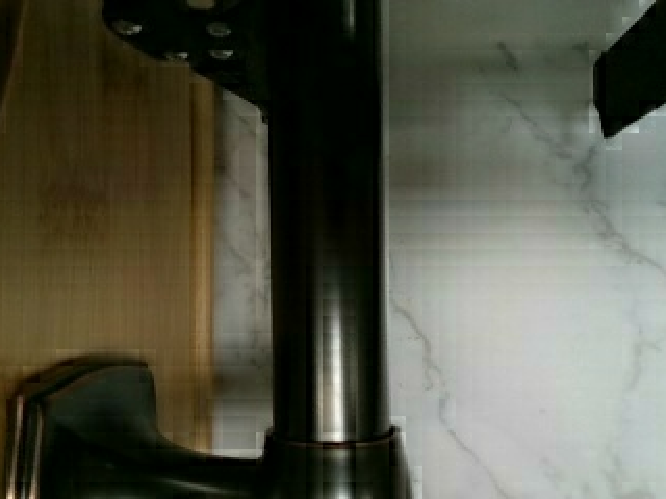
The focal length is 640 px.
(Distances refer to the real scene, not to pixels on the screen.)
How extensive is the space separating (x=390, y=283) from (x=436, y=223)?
0.024 metres

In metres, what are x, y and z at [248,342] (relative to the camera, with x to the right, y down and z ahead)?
(-0.027, 0.030, 0.207)

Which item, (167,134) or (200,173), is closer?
(167,134)

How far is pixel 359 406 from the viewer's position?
112 mm

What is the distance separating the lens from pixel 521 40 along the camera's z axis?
0.199m

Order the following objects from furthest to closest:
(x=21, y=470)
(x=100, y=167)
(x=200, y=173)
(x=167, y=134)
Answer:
1. (x=200, y=173)
2. (x=167, y=134)
3. (x=100, y=167)
4. (x=21, y=470)

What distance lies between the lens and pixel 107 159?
0.458 ft

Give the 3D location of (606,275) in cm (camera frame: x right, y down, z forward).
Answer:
(8.0, 0.8, 19.3)

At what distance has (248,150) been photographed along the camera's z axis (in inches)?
8.30

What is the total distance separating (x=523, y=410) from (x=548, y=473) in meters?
0.019

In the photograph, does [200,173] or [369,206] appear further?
[200,173]

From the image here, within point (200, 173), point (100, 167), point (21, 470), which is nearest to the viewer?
point (21, 470)

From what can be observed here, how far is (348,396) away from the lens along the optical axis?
111 mm

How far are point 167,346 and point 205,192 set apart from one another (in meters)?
0.050

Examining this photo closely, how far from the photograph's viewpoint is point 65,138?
0.408 feet

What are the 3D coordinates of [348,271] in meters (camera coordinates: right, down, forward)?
(0.003, 0.004, 0.111)

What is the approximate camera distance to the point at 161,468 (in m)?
0.117

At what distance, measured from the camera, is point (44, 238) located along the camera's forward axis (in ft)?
0.387

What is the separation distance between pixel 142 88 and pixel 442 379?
0.120m

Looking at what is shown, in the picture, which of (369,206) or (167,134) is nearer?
(369,206)

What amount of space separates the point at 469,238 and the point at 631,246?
46 mm

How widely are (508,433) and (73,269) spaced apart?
134 mm

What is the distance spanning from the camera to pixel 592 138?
0.639ft
